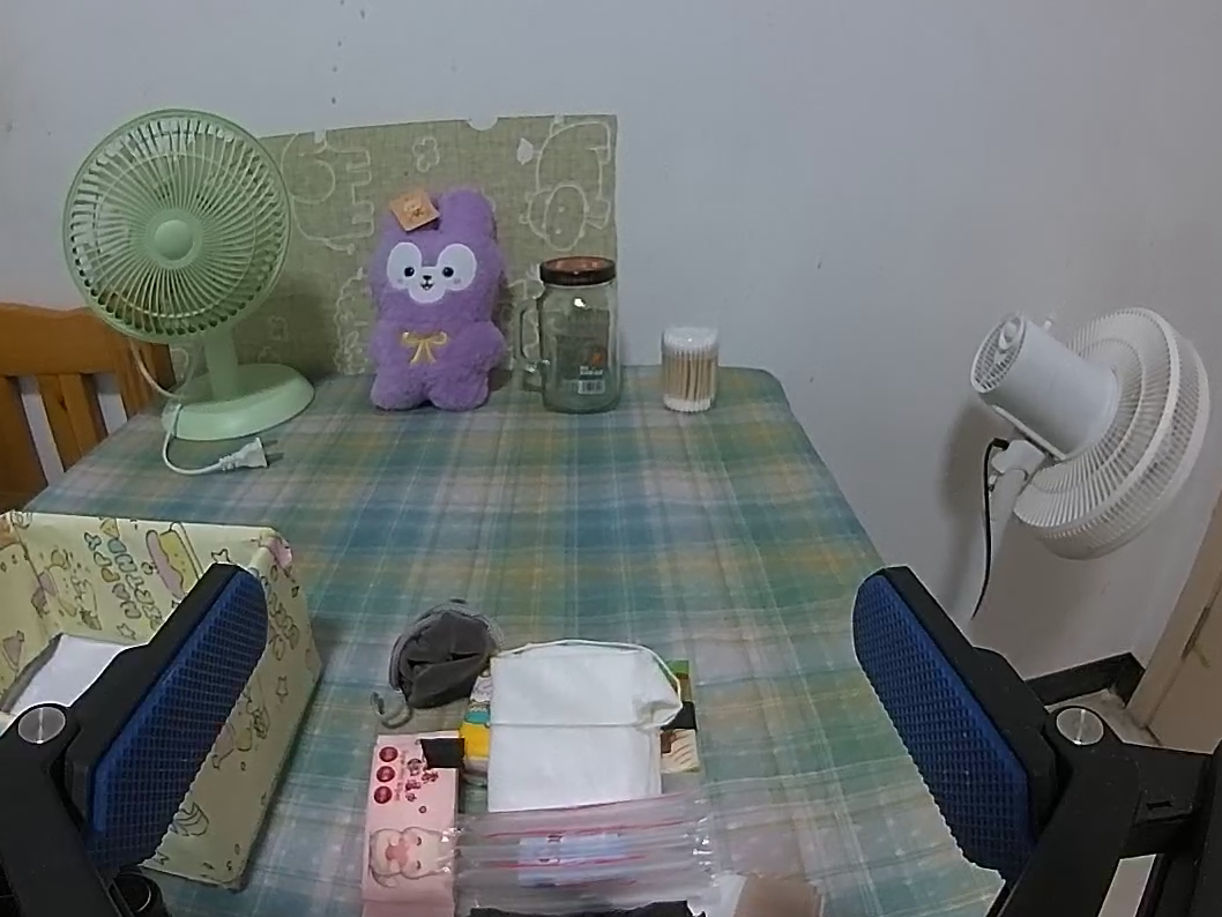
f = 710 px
left or right: which way does the box at (35, 578) go to reach the plush?
right
Horizontally speaking, does the green fan at (176, 208) need to move left or right to be in the middle of the image?
right
Compared with the box at (35, 578), is the white fan at (1107, 405) closer to the camera or farther from it?
farther
Benchmarked against the plush, is the box at (35, 578) farther or closer from the viewer's standpoint?
closer
Should the box at (35, 578) go down or up in the frame in order to reach the white fan at (1107, 405)?
up
Would moving the white fan at (1107, 405) left or right bring it to the horizontal centre of the image?
left
